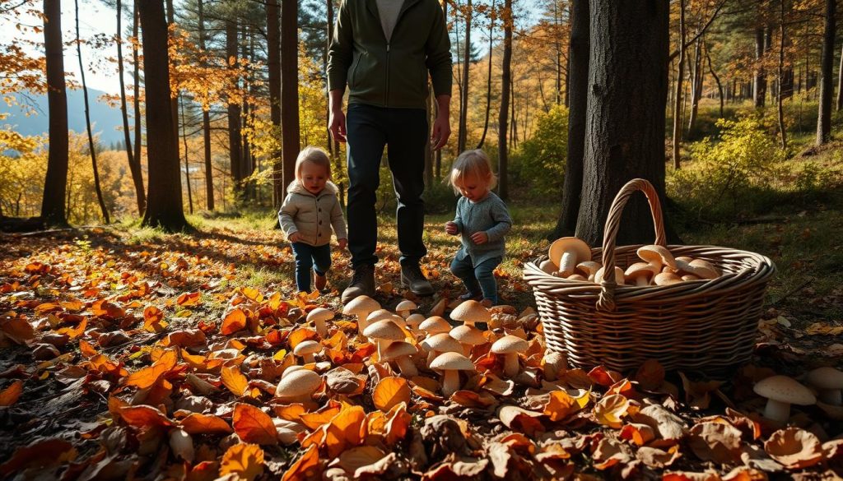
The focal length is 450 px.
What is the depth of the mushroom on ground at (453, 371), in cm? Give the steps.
Opposite edges: (441, 389), (474, 365)
Actual size ≈ 15.7 cm
Apparent size = √((474 - 441)² + (389 - 365)²) = 41 px
Depth = focal length × actual size / apparent size = 450 × 15.7 / 41 = 172.3 cm
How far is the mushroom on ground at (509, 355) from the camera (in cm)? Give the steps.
Opposite edges: (521, 337), (505, 375)
Actual size ≈ 17.1 cm
Apparent size = √((521 - 505)² + (375 - 337)²) = 41 px
Depth = focal length × actual size / apparent size = 450 × 17.1 / 41 = 187.7 cm
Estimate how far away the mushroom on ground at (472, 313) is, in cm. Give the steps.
Opposite edges: (451, 311), (490, 318)
Actual size ≈ 19.0 cm
Apparent size = √((490 - 451)² + (318 - 311)²) = 40 px
Depth = focal length × actual size / apparent size = 450 × 19.0 / 40 = 213.8 cm
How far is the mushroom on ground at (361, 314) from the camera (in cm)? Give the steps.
Opposite edges: (380, 305), (359, 331)
Actual size ≈ 18.0 cm
Apparent size = √((380 - 359)² + (331 - 305)²) = 33 px
Depth = focal length × actual size / apparent size = 450 × 18.0 / 33 = 245.5 cm
